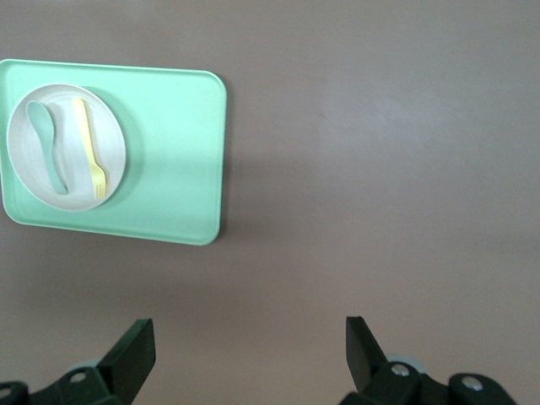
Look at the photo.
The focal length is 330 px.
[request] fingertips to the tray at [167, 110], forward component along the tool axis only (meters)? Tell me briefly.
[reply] About 0.356m along the axis.
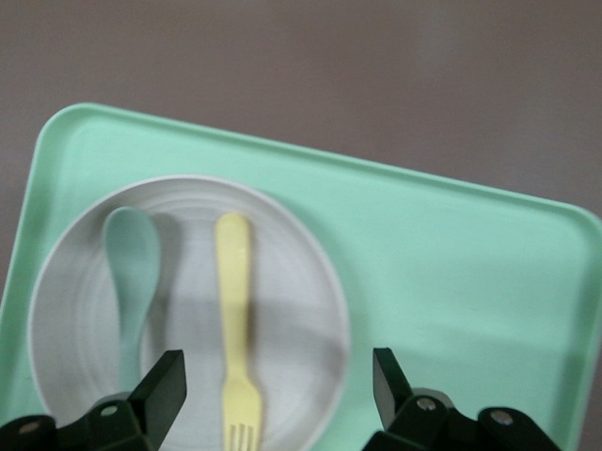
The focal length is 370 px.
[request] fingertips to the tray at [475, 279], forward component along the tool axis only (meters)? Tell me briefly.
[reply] About 0.073m along the axis.
